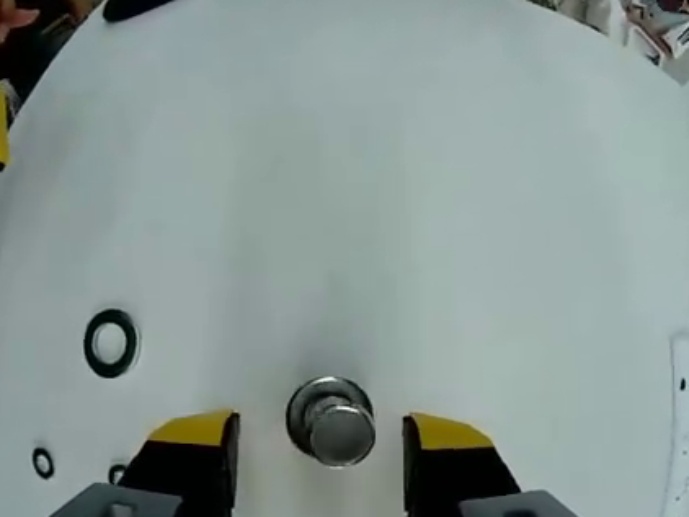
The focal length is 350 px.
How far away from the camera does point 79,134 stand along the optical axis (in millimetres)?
188

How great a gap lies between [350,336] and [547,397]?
0.111 meters

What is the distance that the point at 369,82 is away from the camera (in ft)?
0.707

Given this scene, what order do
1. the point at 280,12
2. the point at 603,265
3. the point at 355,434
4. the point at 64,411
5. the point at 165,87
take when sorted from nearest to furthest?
the point at 355,434
the point at 64,411
the point at 603,265
the point at 165,87
the point at 280,12

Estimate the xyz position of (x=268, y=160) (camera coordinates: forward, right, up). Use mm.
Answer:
(185, -42, 55)

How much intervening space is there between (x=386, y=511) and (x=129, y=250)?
0.183 metres

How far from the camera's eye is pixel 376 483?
0.423 feet

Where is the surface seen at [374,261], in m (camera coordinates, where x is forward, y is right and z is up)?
(0.167, 0.015, -0.002)

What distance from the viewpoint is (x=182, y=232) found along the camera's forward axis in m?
0.165

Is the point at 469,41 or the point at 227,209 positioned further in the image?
the point at 469,41

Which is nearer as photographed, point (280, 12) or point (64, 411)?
point (64, 411)

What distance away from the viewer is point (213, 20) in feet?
0.800

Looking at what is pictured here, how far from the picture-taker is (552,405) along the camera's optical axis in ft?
0.479

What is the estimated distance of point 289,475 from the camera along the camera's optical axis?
5.02 inches

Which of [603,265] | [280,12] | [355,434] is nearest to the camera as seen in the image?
[355,434]

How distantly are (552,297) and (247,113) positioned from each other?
0.211 meters

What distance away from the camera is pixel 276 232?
0.554ft

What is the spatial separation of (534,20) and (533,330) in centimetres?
38.0

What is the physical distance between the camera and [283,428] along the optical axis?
13.5cm

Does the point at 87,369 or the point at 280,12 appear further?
the point at 280,12

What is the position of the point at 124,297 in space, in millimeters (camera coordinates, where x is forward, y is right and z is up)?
(150, -111, -20)

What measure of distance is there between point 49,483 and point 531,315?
0.918 ft

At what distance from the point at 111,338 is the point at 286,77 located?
196 mm
